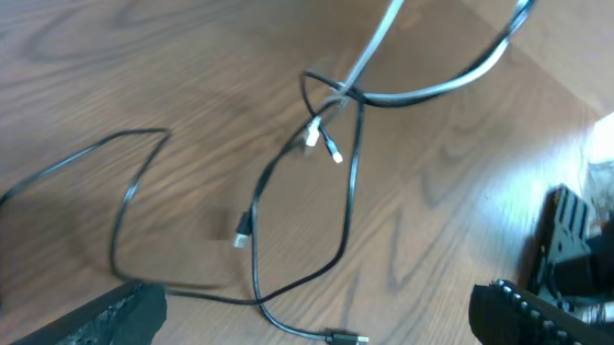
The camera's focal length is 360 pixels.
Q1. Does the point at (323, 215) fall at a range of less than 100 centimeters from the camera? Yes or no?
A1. Yes

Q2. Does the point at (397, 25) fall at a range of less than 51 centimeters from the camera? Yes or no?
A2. No

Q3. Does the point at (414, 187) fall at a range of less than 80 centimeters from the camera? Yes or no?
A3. Yes

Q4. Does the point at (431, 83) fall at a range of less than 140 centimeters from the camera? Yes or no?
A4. Yes

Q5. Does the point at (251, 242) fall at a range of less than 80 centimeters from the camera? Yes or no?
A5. Yes

